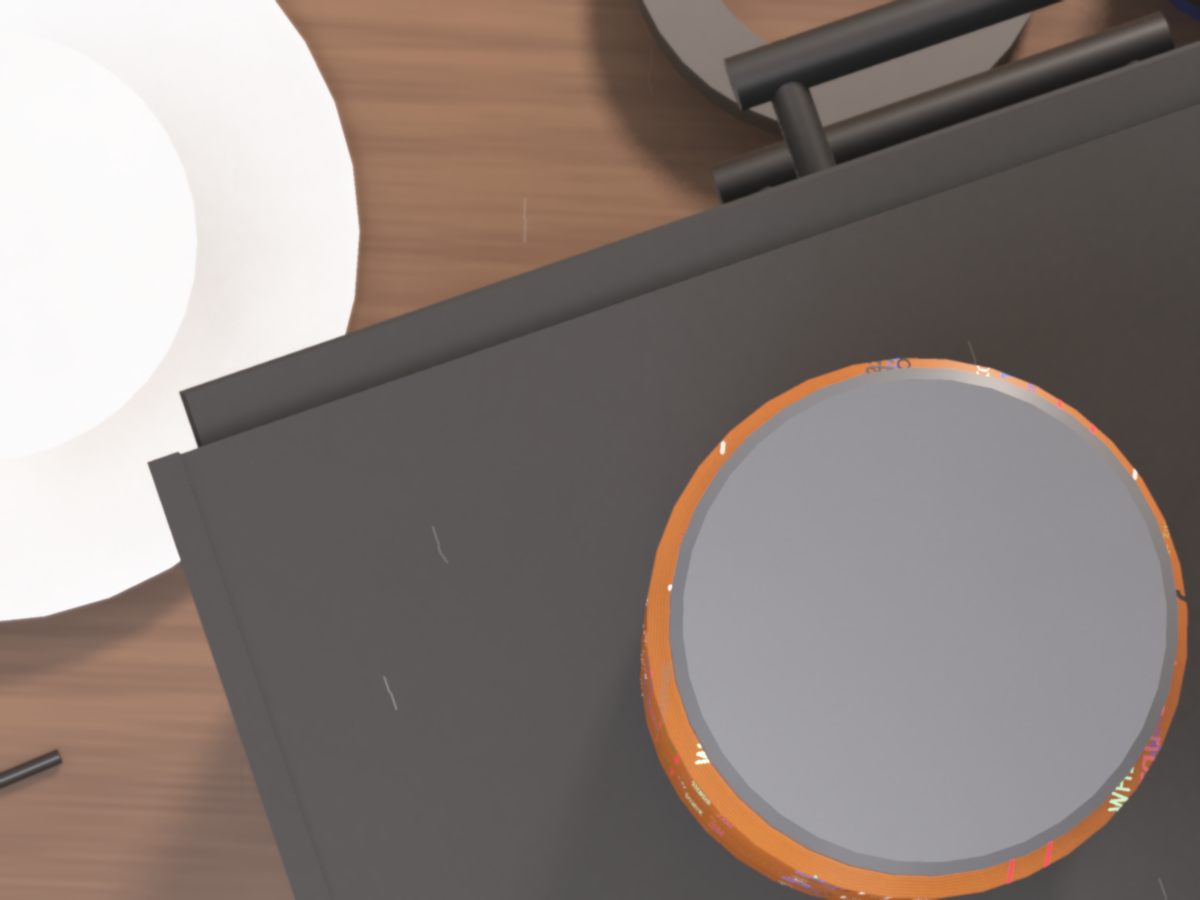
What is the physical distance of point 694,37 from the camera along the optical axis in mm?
1393

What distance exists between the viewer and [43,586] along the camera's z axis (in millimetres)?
1389

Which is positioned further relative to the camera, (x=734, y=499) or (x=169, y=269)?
(x=169, y=269)

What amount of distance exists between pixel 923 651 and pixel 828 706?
17mm

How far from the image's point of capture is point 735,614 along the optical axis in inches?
32.19

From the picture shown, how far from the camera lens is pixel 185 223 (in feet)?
4.621

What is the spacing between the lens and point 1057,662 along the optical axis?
81.7 centimetres

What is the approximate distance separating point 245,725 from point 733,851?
93 millimetres

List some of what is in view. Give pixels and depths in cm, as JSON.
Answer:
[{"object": "jar", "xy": [911, 633], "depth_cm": 81.7}]

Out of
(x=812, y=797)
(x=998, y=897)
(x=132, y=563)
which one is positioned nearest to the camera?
(x=812, y=797)

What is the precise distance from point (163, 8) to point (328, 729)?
18.92 inches

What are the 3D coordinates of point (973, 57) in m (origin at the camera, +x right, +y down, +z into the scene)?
(0.098, -0.103, 1.392)

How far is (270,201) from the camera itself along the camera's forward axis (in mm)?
1402

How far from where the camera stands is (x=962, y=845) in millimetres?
814

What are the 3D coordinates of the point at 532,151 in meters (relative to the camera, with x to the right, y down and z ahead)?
(-0.018, -0.079, 1.414)

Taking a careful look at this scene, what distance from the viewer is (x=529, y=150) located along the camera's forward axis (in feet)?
4.640

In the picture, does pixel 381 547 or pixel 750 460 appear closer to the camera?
pixel 750 460

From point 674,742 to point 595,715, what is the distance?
0.126 metres
